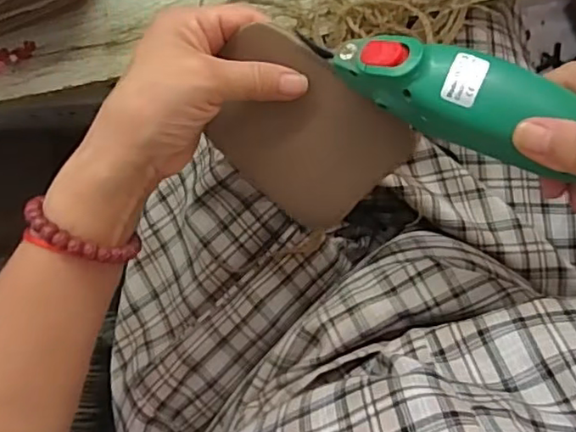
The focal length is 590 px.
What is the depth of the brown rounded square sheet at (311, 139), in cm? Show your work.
Opposite edges: (223, 48), (384, 179)
True size ~ 11.7 cm
Apparent size = sqrt((384 - 223)**2 + (179 - 48)**2) = 208 px
Depth = focal length * true size / apparent size = 590 * 11.7 / 208 = 33.2 cm
